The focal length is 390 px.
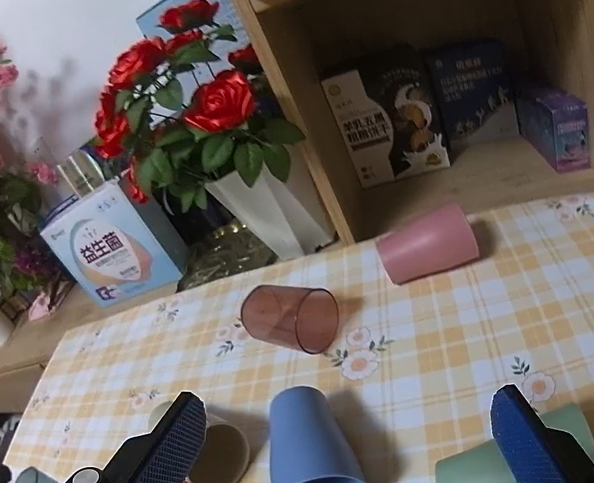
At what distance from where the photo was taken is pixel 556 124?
1.593 ft

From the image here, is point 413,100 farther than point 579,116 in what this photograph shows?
Yes

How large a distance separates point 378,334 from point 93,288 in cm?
68.8

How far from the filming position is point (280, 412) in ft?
0.991

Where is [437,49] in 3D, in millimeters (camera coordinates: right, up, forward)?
(250, 372, 646)

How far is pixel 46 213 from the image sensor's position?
108.5 centimetres

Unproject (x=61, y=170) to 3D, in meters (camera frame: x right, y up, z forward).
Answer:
(-0.542, 0.177, 0.773)

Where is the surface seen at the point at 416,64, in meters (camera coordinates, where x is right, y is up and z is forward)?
(0.190, 0.305, 0.593)

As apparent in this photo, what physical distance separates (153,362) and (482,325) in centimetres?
44.7

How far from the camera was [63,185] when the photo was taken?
1021 millimetres

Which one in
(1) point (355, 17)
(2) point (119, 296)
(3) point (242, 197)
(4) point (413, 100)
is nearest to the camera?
(3) point (242, 197)

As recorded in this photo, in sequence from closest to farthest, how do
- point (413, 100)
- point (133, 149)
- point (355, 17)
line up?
point (133, 149) → point (413, 100) → point (355, 17)

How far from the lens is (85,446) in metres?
0.445

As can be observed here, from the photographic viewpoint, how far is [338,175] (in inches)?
22.20

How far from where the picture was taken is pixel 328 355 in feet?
1.328

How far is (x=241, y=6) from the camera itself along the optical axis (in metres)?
0.384

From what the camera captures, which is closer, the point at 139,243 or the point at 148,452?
the point at 148,452

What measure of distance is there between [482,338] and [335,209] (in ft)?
0.854

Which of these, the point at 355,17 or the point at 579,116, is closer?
the point at 579,116

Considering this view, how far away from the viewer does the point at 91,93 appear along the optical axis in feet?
2.792

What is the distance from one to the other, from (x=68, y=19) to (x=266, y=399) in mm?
970

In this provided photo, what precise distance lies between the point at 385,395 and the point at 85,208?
64.6 centimetres

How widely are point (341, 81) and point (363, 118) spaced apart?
77 mm
